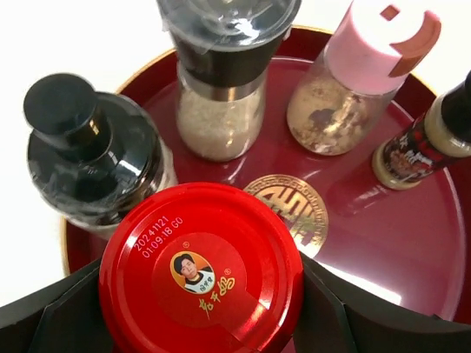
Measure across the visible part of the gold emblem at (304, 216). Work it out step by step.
True size ~ 6.4 cm
Endpoints: (266, 175), (325, 239)
Size in pixels = sqrt((325 - 266)**2 + (239 - 175)**2) = 87 px
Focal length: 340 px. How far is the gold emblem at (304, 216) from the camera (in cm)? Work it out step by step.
Distance from the camera = focal length * true size / size in pixels = 340 * 6.4 / 87 = 25.0 cm
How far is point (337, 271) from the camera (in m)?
0.245
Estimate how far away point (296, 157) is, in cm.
26.4
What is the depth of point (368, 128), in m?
0.235
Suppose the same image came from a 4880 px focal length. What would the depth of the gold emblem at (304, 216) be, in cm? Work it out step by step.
Distance from the camera = focal length * true size / size in pixels = 4880 * 6.4 / 87 = 359.0 cm
